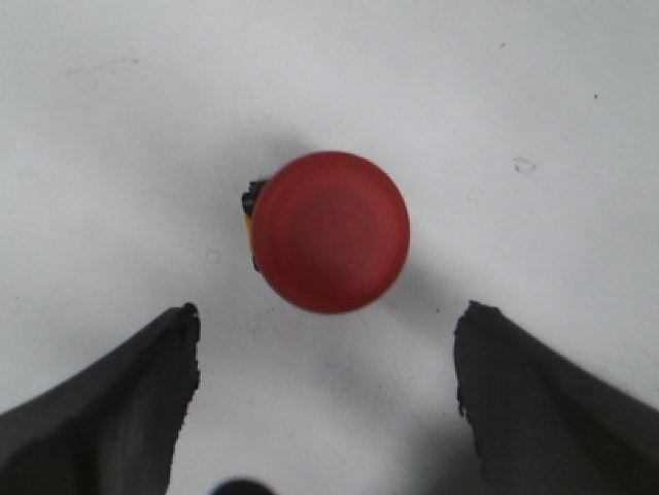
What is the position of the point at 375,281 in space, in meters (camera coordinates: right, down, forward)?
(0.011, 0.013, 0.120)

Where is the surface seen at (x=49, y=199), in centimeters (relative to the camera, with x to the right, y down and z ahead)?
(-9.9, -0.9, 18.0)

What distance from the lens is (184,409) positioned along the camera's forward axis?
0.11 m

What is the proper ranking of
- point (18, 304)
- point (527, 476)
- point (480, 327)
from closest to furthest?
point (527, 476) → point (480, 327) → point (18, 304)

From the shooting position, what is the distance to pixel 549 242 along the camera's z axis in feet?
0.69

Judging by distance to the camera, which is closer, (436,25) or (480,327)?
(480,327)

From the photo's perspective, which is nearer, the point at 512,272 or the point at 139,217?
the point at 139,217

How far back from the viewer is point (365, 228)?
0.388 feet

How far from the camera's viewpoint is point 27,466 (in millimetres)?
58

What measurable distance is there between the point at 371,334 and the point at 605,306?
3.99 inches

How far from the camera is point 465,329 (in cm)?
11.6

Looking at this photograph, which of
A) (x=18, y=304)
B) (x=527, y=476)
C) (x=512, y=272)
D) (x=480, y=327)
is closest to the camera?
(x=527, y=476)

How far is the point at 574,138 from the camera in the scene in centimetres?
20.7

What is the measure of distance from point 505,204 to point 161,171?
13.4cm

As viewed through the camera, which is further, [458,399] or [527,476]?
[458,399]

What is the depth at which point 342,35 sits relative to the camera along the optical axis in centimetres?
19.0

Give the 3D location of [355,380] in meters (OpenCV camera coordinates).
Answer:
(0.010, 0.062, 0.201)

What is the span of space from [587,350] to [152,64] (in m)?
0.21

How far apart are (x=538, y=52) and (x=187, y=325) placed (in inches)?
6.69

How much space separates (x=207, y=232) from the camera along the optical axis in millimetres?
188

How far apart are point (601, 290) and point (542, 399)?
0.15m

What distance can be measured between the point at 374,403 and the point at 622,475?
146mm

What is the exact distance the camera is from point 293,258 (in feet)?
0.38
